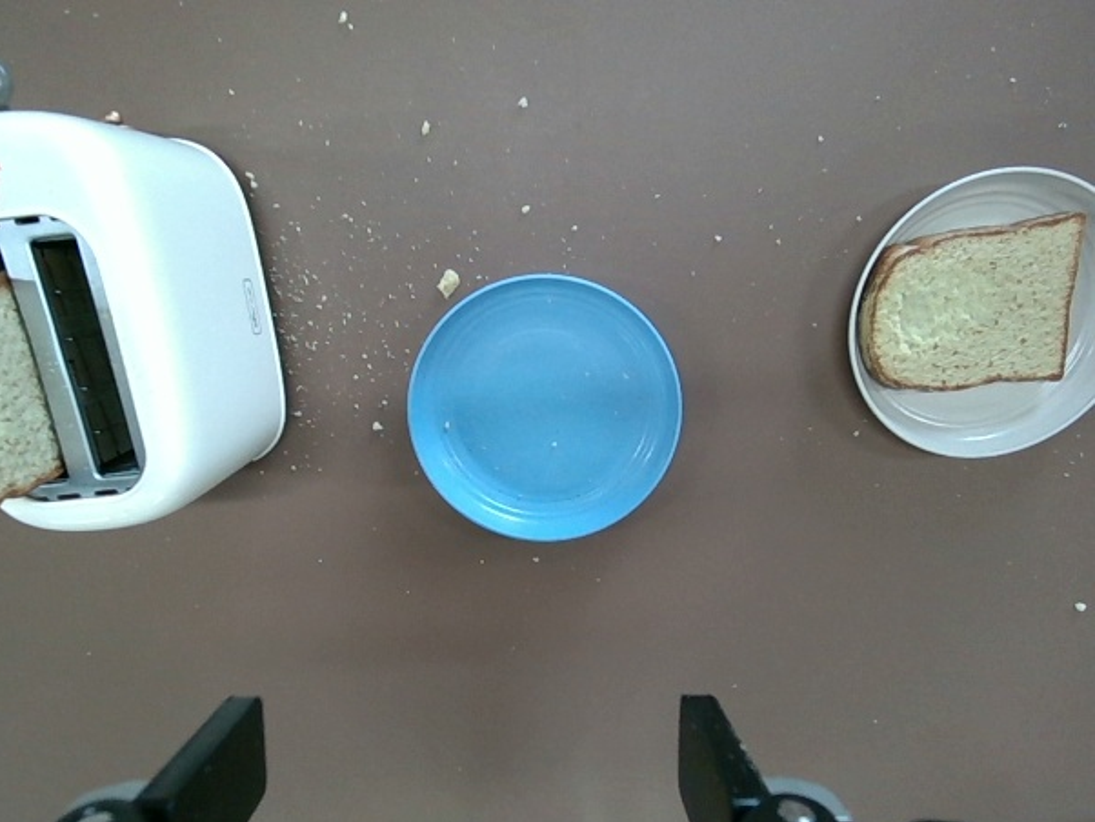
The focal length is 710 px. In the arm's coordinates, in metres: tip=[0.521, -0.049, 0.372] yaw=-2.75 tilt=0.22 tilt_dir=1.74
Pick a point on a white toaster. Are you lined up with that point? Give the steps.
White toaster: pixel (184, 291)
Spot straight below the gripper: (529, 376)
Error right in the picture ≈ -0.187 m
Error up in the picture ≈ 0.075 m
Picture right, in the arm's axes = (cos(yaw), sin(yaw)) = (cos(-2.75), sin(-2.75)) = (-0.924, -0.382)
Picture up, in the arm's axes = (-sin(yaw), cos(yaw)) = (0.382, -0.924)
Move = error right × picture right + error up × picture up = -0.187 × (-0.924, -0.382) + 0.075 × (0.382, -0.924) = (0.201, 0.002) m
Goal = tip + move = (0.521, -0.049) + (0.201, 0.002) = (0.722, -0.047) m
Length of the move = √(0.201² + 0.002²) = 0.201 m
Lined up (within 0.02 m)? 0.201 ≥ 0.02, so no
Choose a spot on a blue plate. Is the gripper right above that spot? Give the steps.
Blue plate: pixel (546, 404)
Spot straight below the gripper: (529, 376)
Error right in the picture ≈ 0.012 m
Error up in the picture ≈ -0.022 m
Picture right, in the arm's axes = (cos(yaw), sin(yaw)) = (cos(-2.75), sin(-2.75)) = (-0.924, -0.382)
Picture up, in the arm's axes = (-sin(yaw), cos(yaw)) = (0.382, -0.924)
Move = error right × picture right + error up × picture up = 0.012 × (-0.924, -0.382) + (-0.022) × (0.382, -0.924) = (-0.019, 0.016) m
Goal = tip + move = (0.521, -0.049) + (-0.019, 0.016) = (0.502, -0.033) m
Length of the move = √((-0.019)² + 0.016²) = 0.025 m
Lined up (within 0.02 m)? 0.025 ≥ 0.02, so no
